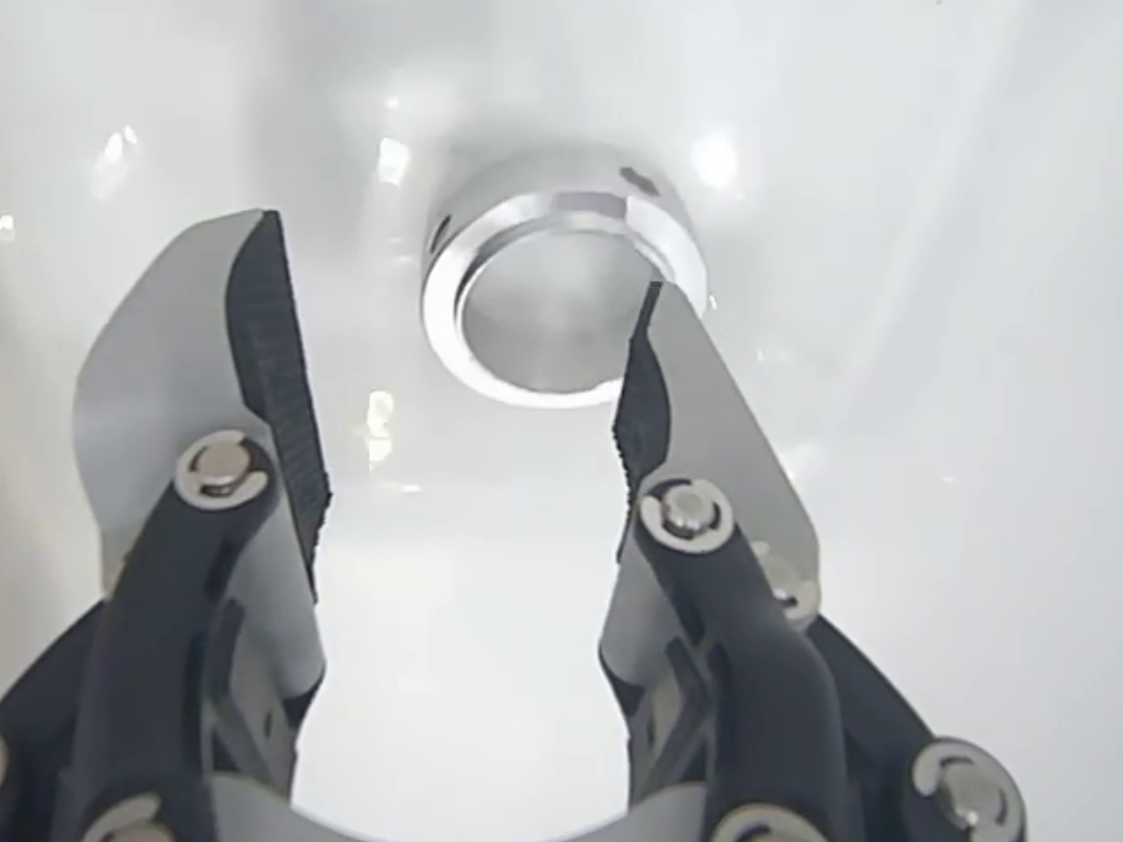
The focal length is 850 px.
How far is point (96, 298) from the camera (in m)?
0.159
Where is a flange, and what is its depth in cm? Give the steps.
Position in the image: (549, 253)
Edges: (423, 324), (693, 234)
Apparent span = √((693 - 423)² + (324 - 234)²) = 285 px
True span ≈ 4.8 cm
Distance = focal length × true span / apparent span = 850 × 4.8 / 285 = 14.3 cm
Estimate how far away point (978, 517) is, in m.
0.211
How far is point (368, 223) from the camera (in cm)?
15.0
